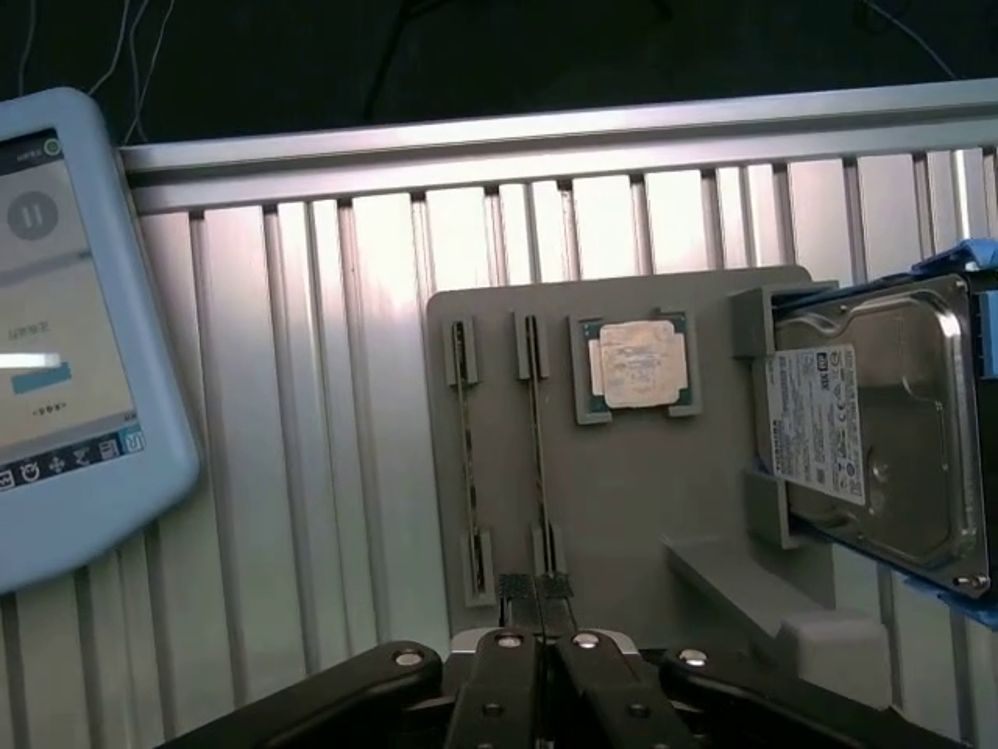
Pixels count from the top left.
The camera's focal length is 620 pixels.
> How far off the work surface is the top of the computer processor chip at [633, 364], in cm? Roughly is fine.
2 centimeters
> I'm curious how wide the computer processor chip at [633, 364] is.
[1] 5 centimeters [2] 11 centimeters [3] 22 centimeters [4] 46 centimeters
[1] 5 centimeters
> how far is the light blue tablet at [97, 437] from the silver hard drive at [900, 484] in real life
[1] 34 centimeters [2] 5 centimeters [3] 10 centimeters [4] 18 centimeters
[1] 34 centimeters
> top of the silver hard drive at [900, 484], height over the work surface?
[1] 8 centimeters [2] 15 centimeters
[2] 15 centimeters
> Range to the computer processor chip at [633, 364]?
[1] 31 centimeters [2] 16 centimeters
[1] 31 centimeters
